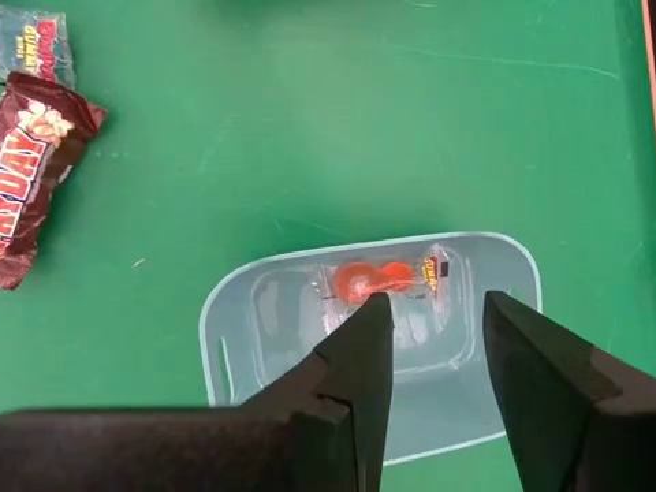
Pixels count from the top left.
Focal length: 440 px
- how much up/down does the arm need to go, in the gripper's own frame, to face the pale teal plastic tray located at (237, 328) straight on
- 60mm down
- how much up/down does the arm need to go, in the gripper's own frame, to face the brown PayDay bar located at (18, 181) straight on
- 15mm up
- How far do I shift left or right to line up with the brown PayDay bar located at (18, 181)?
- 172mm left
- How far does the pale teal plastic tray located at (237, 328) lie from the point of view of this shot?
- 218mm
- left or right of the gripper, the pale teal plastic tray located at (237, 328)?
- Left
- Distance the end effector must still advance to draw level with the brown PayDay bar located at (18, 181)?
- 91mm
